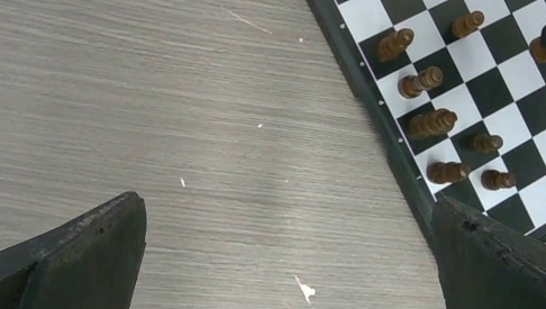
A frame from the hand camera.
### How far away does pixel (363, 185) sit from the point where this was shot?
0.369 m

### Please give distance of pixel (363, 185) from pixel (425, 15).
0.139 m

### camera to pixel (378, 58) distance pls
0.357 m

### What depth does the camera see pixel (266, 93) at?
0.363 m

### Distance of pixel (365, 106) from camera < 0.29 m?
no

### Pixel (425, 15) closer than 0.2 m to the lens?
no

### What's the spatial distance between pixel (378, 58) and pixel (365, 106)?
0.037 m

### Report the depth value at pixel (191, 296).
0.351 m

